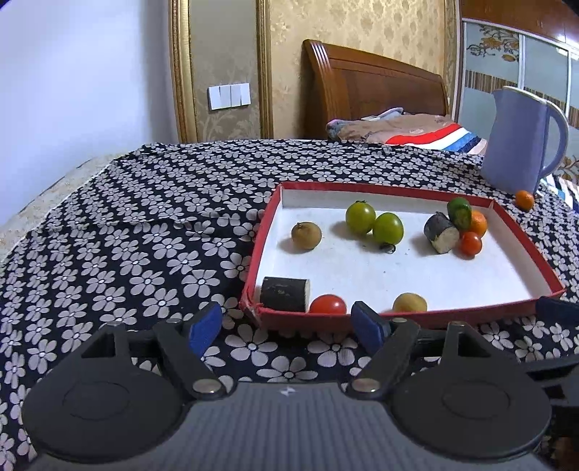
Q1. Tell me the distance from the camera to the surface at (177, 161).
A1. The distance from the camera to the surface at (177, 161) is 529 mm.

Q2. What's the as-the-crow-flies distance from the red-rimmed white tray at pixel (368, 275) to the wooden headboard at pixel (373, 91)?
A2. Taking depth into account, the red-rimmed white tray at pixel (368, 275) and the wooden headboard at pixel (373, 91) are 1452 mm apart.

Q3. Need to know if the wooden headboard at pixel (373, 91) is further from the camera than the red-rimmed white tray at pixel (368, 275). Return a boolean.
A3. true

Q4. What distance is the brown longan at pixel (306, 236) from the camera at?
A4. From the viewpoint of this photo, the brown longan at pixel (306, 236) is 267 mm away.

